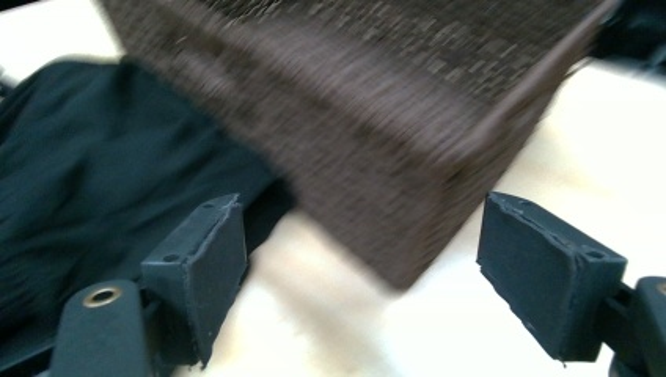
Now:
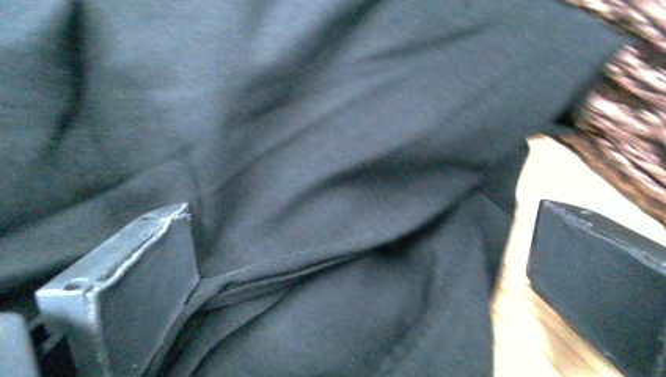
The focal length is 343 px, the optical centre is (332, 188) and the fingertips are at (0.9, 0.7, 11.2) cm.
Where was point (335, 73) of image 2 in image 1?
[194, 211]
